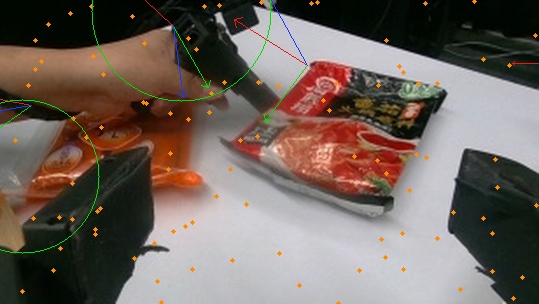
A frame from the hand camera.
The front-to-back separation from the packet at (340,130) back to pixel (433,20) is 1.41 m.
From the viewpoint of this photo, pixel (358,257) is 0.27 m away.
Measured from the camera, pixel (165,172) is 0.32 m away.
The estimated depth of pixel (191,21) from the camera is 0.32 m.
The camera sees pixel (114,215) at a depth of 0.07 m.
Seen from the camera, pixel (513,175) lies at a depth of 0.08 m.
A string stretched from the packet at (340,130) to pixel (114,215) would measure 0.28 m.
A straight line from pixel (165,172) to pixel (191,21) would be 0.13 m long.
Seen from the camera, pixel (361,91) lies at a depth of 0.41 m.
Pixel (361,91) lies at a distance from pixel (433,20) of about 1.58 m.
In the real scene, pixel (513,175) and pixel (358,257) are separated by 0.21 m, point to point.
